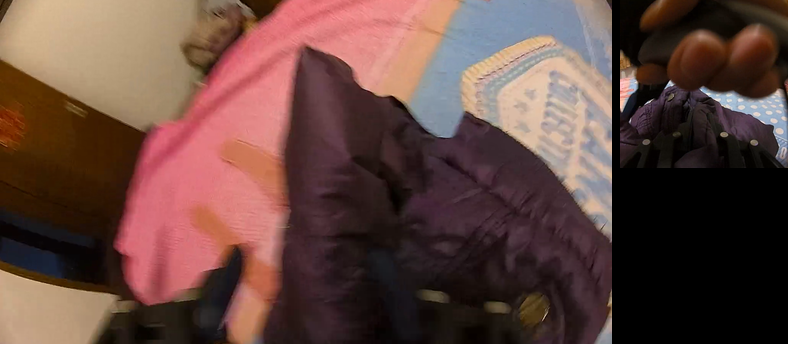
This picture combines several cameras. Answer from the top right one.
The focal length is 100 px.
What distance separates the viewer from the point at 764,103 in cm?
43.7

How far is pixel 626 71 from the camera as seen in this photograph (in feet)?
4.759

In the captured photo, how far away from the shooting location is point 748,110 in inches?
14.22

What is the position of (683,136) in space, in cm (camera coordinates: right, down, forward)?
(-2.2, 5.6, 9.4)

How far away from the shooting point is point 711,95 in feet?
1.643

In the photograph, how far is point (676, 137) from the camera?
0.286 ft

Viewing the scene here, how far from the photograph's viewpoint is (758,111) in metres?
0.357

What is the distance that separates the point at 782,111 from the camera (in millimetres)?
346

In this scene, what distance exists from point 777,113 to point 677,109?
0.415 m

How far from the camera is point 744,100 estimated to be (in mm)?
459

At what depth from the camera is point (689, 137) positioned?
95 millimetres

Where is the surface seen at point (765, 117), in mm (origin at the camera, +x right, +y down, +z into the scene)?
(241, 123, 317)

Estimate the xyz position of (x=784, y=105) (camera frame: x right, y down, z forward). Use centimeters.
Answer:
(44.4, 10.8, 40.2)
